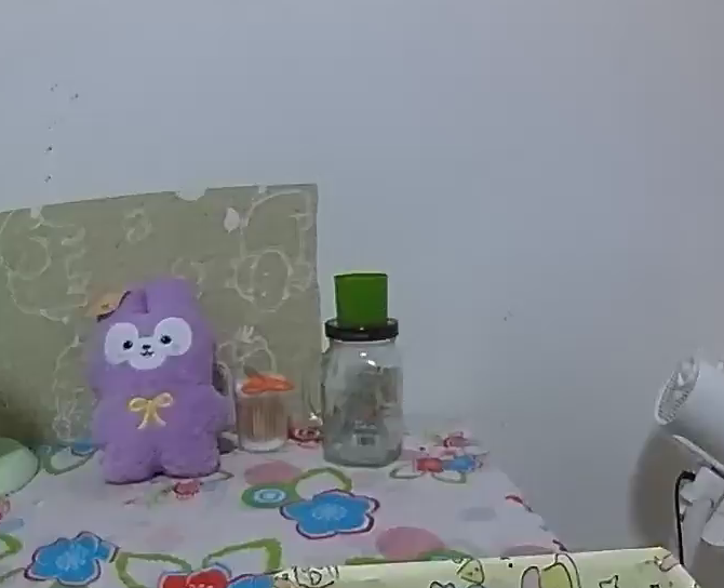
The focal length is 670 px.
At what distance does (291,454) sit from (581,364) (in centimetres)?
39.9

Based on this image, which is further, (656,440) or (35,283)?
(656,440)

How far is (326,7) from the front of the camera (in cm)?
73.3

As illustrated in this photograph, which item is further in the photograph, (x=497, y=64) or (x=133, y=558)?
(x=497, y=64)

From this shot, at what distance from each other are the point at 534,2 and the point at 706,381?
0.494 metres

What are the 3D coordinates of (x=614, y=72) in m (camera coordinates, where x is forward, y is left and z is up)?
(0.795, -0.325, 0.302)

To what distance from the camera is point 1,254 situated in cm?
70.2

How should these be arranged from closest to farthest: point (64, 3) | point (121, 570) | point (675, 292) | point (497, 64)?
point (121, 570), point (64, 3), point (497, 64), point (675, 292)

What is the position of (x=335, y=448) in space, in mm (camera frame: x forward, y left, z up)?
(657, 26, -154)

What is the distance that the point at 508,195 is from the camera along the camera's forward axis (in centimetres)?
79.1

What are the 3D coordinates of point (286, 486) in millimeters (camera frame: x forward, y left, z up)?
(601, 70, -180)

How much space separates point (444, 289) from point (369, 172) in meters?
0.163

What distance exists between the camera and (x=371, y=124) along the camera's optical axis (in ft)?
2.482

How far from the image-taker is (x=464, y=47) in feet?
2.502

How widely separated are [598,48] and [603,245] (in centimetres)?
26.0

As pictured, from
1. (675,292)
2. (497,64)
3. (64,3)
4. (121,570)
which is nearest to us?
(121,570)

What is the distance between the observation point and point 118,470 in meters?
0.607

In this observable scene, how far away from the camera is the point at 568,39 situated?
0.781m

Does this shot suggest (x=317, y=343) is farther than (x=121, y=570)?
Yes

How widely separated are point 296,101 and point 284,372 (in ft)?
1.042

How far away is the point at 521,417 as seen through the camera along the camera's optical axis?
0.826 meters

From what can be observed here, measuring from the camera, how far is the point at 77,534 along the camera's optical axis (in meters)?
0.500

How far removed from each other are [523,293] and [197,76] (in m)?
0.459
